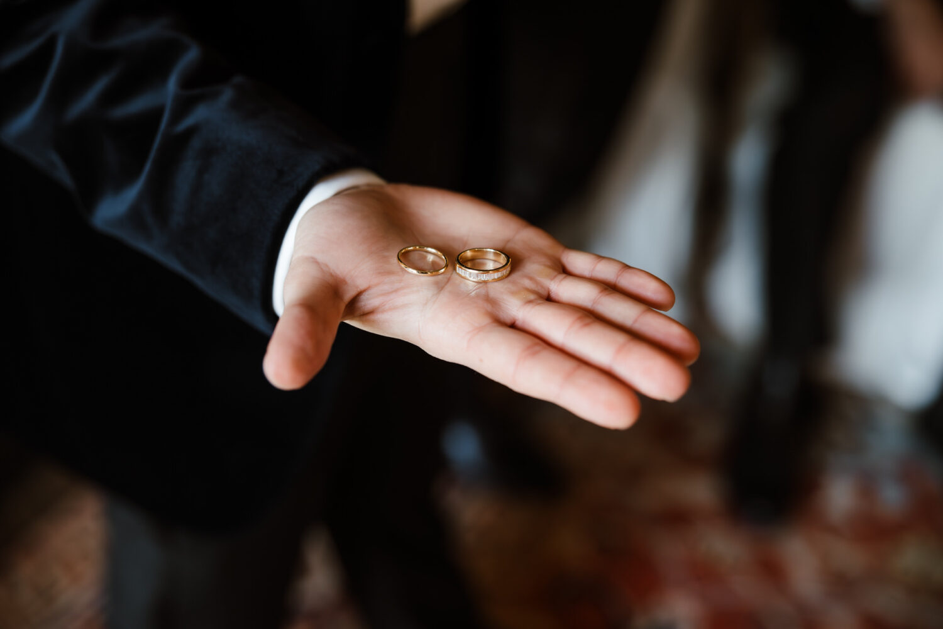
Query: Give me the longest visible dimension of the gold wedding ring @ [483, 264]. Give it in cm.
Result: 2.2
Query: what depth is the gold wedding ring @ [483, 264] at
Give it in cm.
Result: 37.9
